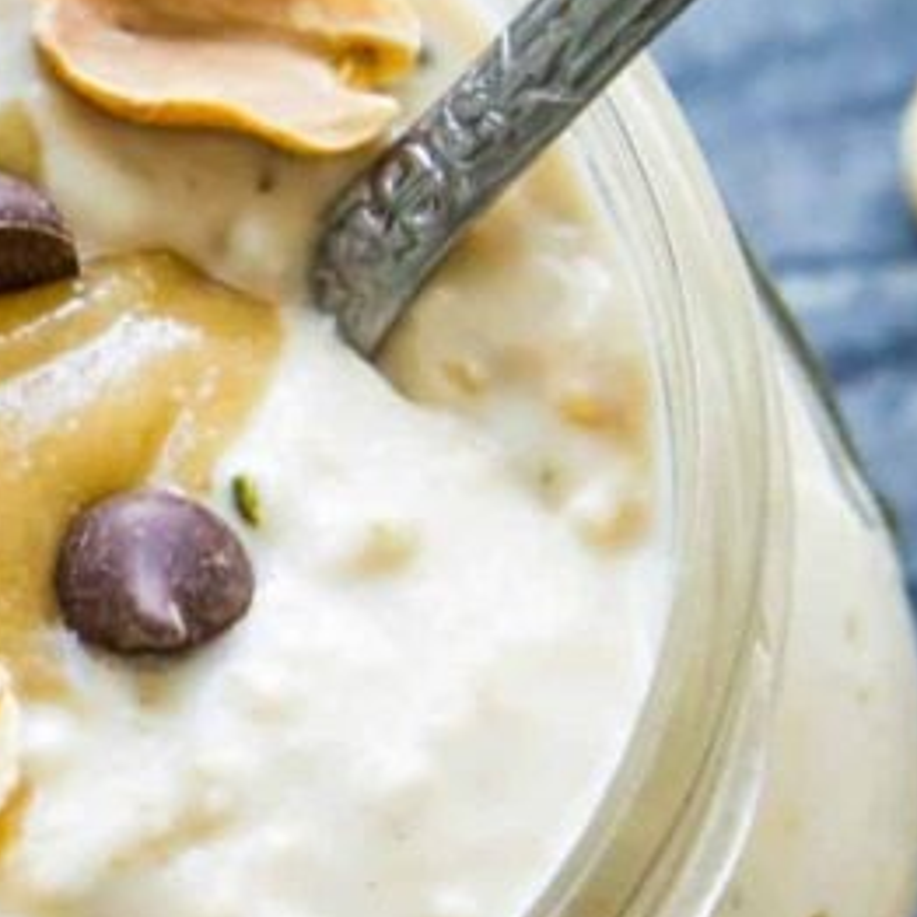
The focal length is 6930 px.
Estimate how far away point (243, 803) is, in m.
0.32
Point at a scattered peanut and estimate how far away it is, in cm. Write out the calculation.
Location: (225, 36)
Endpoints: (33, 5), (407, 68)
Size in the image = √((407 - 33)² + (68 - 5)²) = 379 px
Actual size ≈ 1.8 cm
Depth = focal length × actual size / size in the image = 6930 × 1.8 / 379 = 32.9 cm
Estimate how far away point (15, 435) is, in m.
0.32
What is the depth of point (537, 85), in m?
0.32
